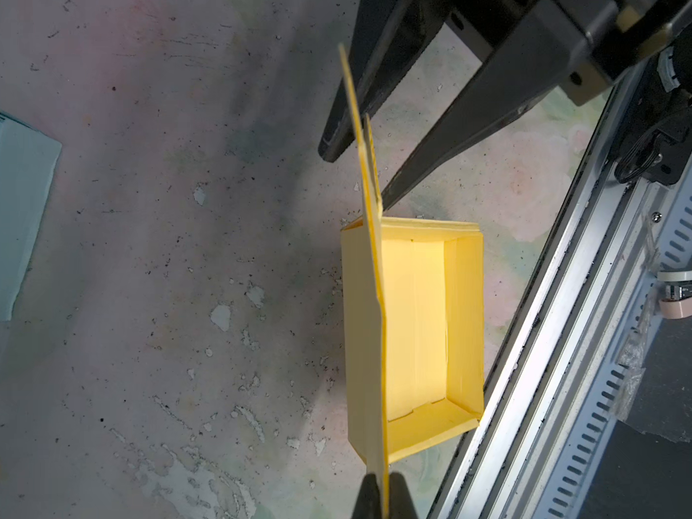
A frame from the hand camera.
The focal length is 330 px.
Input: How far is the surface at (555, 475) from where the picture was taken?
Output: The range from the camera to the surface at (555, 475) is 286 millimeters.
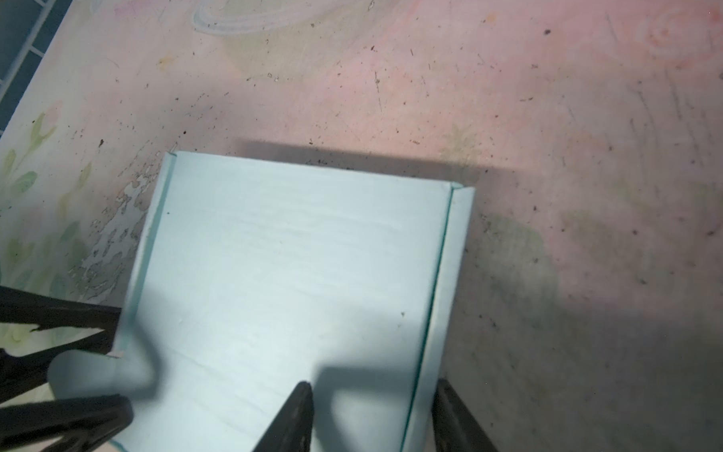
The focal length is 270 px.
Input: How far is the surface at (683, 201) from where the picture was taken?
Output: The range from the camera to the surface at (683, 201) is 108 millimeters.
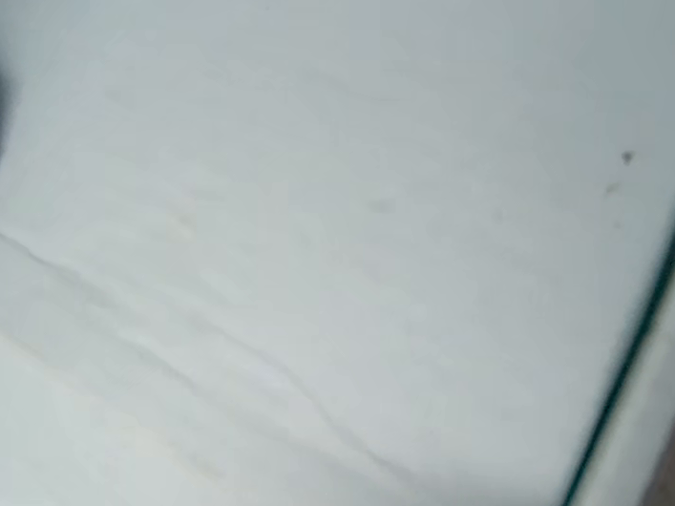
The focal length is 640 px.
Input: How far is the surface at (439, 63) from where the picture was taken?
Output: The range from the camera to the surface at (439, 63) is 88 millimeters.
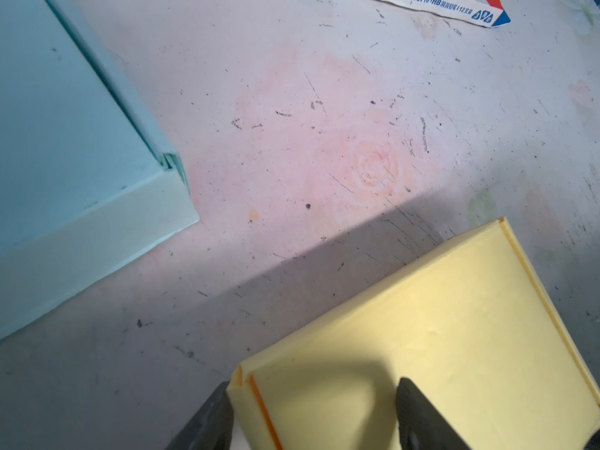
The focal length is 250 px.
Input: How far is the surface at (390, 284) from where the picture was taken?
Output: The range from the camera to the surface at (390, 284) is 104 millimeters.
